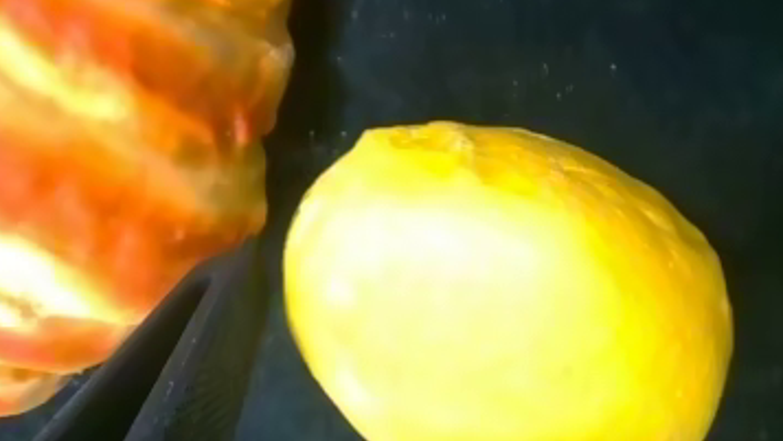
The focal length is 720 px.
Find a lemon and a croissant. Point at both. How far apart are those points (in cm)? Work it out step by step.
Lemon: at (509, 319), depth ≈ 10.3 cm
Croissant: at (16, 148), depth ≈ 10.3 cm
Offset across the image ≈ 7.6 cm
Depth offset = 10.3 - 10.3 = 0.0 cm
Distance = √(offset across the image² + depth offset²) = √(7.6² + 0.0²) = 7.6 cm
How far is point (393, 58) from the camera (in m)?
0.137
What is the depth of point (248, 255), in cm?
11.9
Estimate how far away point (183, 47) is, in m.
0.110
